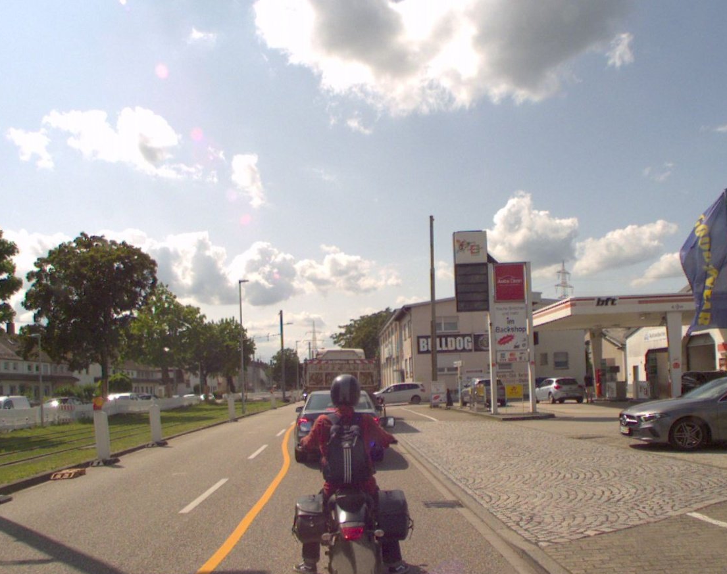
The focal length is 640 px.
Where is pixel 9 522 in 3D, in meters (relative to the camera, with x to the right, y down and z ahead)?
(-4.44, 2.89, 7.43)

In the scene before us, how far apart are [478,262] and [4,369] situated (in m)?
55.4

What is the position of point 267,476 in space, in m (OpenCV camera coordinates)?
(-1.73, 3.31, 10.88)

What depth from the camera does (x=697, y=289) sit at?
1704 centimetres

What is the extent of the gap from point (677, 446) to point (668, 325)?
19016mm

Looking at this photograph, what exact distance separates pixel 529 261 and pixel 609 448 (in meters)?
14.1

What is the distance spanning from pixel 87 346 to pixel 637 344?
128 feet

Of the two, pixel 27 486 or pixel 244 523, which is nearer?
pixel 244 523

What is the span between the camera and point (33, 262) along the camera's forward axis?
133ft

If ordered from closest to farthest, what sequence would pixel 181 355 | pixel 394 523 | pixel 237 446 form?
pixel 394 523, pixel 237 446, pixel 181 355

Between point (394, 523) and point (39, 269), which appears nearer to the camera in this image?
point (394, 523)

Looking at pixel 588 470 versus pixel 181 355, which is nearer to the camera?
pixel 588 470

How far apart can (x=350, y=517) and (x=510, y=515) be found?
3387 mm

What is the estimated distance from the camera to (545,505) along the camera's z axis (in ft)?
24.3

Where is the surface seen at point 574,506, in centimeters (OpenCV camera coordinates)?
(245, 254, 729)

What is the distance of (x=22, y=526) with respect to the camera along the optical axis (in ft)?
23.8

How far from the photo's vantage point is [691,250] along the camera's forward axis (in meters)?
17.3

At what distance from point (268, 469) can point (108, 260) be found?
3166 cm

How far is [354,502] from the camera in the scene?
441 centimetres

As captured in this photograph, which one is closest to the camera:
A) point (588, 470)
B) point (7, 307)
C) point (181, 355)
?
point (588, 470)

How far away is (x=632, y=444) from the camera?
1339 centimetres

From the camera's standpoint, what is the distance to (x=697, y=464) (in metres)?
9.90

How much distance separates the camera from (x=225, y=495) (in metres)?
8.87
